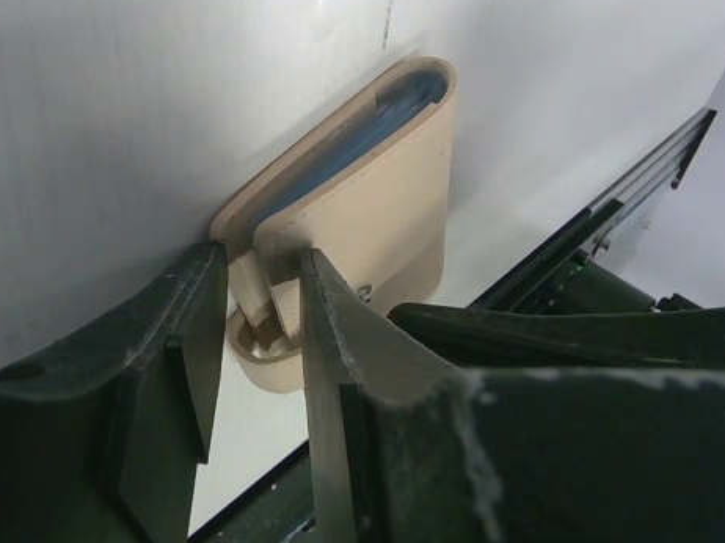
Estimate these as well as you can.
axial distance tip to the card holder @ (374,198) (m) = 0.016
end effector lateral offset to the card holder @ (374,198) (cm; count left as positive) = -2.9
